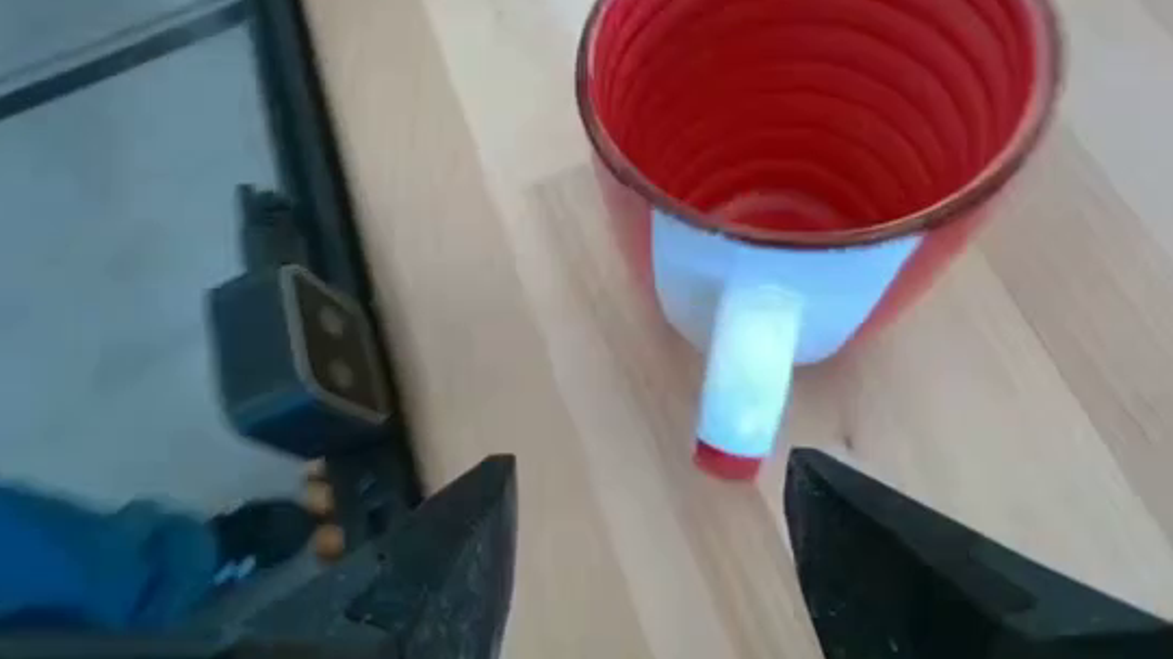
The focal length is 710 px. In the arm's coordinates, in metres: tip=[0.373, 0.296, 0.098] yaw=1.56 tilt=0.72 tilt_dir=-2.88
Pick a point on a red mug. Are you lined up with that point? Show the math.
Red mug: pixel (814, 107)
Going straight down, the gripper lands at: (704, 547)
Error right in the picture ≈ 0.039 m
Error up in the picture ≈ 0.107 m
Picture right, in the arm's axes = (cos(yaw), sin(yaw)) = (cos(1.56), sin(1.56)) = (0.011, 1.000)
Picture up, in the arm's axes = (-sin(yaw), cos(yaw)) = (-1.000, 0.011)
Move = error right × picture right + error up × picture up = 0.039 × (0.011, 1.000) + 0.107 × (-1.000, 0.011) = (-0.107, 0.040) m
New position = tip + move = (0.373, 0.296) + (-0.107, 0.040) = (0.266, 0.336) m
Distance to move = √((-0.107)² + 0.040²) = 0.114 m
Lined up (within 0.02 m)? 0.114 ≥ 0.02, so no
